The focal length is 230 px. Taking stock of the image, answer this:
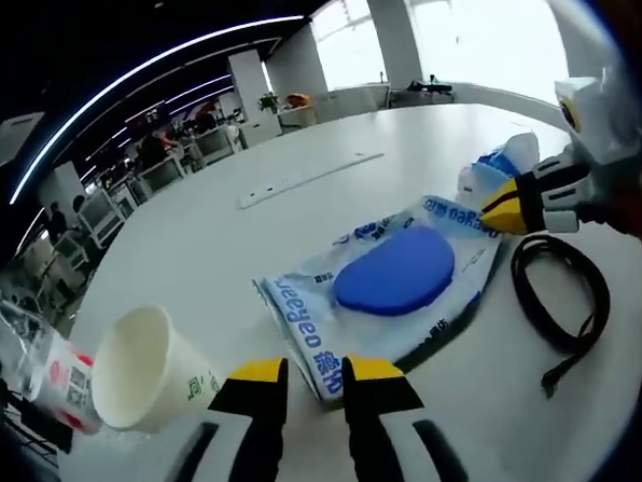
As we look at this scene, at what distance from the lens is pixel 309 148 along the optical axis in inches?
23.43

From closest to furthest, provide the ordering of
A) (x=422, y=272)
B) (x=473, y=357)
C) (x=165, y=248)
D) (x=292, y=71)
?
(x=473, y=357)
(x=422, y=272)
(x=165, y=248)
(x=292, y=71)

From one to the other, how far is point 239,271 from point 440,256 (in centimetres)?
20.1

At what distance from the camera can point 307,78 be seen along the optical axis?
360.8 centimetres

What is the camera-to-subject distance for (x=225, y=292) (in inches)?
8.54

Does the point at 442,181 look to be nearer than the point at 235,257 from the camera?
No

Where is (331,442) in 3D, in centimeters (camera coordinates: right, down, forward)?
(0.6, 11.8, 9.4)

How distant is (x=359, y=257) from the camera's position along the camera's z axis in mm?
196

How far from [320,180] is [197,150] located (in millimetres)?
2505

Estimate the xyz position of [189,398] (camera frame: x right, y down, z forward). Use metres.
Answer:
(-0.063, 0.074, 0.075)

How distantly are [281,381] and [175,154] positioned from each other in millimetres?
2584

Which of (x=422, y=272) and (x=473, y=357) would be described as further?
(x=422, y=272)

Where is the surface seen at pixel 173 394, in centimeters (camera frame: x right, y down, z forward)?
(-6.6, 6.7, 6.9)

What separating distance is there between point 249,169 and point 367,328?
1.771 ft

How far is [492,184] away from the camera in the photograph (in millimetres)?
207

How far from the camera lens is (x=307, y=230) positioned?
0.27 metres

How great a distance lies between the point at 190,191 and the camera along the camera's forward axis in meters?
0.59

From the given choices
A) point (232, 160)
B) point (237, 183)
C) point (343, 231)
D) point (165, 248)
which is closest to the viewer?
point (343, 231)

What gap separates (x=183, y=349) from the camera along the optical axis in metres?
0.09

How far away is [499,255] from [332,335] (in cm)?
17.6

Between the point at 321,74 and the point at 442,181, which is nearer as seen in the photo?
the point at 442,181

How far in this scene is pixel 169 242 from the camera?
351 mm

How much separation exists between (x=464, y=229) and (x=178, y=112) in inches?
212.25
